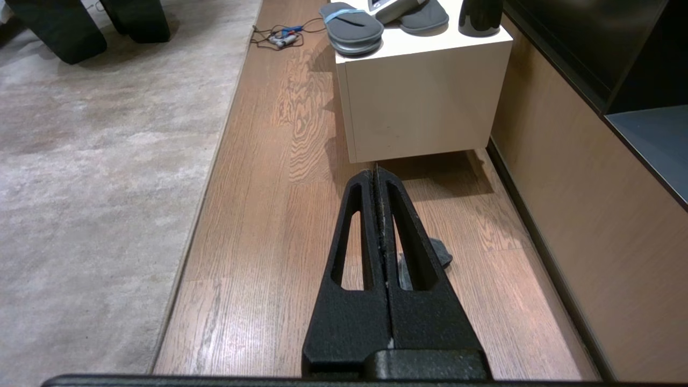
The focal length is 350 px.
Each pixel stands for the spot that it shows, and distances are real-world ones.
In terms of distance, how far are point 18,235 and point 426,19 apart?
1.327m

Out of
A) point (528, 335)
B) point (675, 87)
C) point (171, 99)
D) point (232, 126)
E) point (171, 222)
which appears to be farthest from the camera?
point (171, 99)

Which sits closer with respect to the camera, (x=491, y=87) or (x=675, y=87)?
(x=675, y=87)

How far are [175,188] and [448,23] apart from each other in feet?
3.054

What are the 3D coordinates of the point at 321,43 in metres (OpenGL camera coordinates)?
(-0.103, 0.735, -1.727)

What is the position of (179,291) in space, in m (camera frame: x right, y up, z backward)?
(-0.412, -0.255, -0.870)

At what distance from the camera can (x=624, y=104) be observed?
1.884 feet

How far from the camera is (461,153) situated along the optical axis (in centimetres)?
110.7

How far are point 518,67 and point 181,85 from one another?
1385mm

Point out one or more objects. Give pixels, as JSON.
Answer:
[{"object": "cloth", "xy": [438, 251]}]

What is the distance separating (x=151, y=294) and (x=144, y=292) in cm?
2.3

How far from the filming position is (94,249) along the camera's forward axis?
0.980 metres

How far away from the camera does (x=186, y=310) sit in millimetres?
831

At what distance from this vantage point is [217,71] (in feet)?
5.321

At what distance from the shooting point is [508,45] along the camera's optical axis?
29.64 inches

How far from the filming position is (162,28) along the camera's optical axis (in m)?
1.866

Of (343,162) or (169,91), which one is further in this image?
(169,91)

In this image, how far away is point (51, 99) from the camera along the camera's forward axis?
1.618 m
